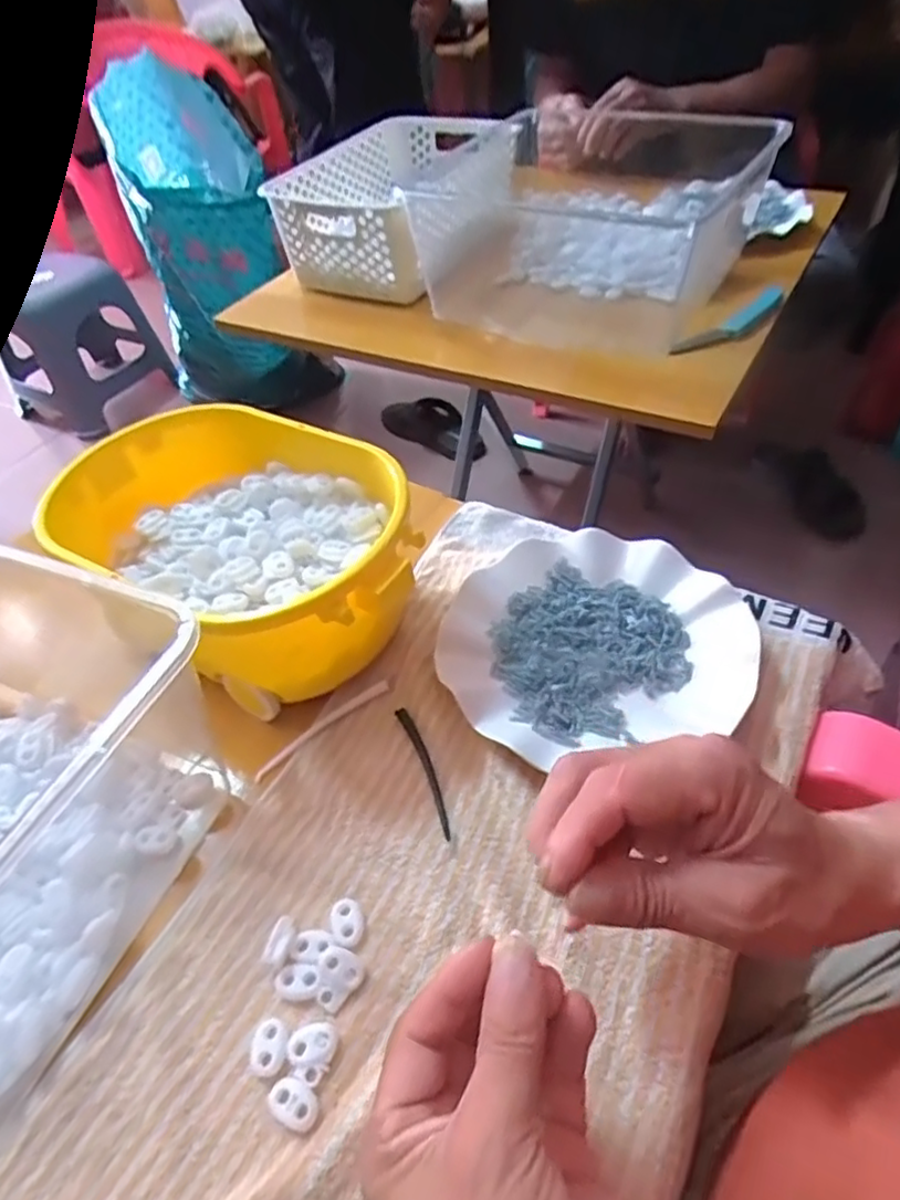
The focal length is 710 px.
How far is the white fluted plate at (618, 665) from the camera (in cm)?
44.4
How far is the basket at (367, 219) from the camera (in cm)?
87.5
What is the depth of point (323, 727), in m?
0.42
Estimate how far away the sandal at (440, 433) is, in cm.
144.1
